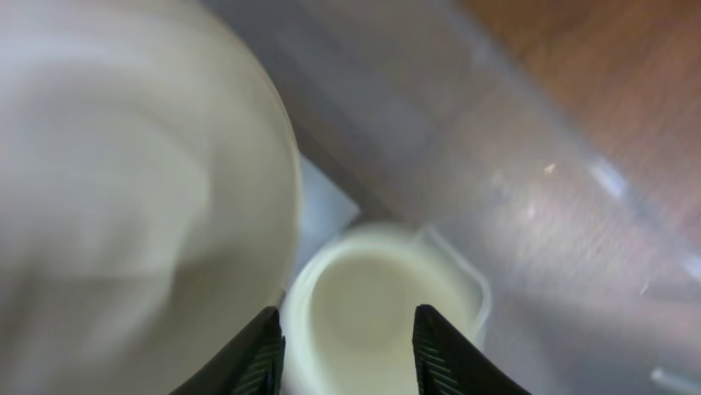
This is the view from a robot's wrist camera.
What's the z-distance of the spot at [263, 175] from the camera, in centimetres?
18.0 cm
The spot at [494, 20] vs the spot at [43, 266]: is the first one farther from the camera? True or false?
true
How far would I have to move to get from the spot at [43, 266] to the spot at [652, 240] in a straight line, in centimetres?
41.4 cm
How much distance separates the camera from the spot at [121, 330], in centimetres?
17.1 cm
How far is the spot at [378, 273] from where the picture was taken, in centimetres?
23.3 cm
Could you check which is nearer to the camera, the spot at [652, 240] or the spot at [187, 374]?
the spot at [187, 374]
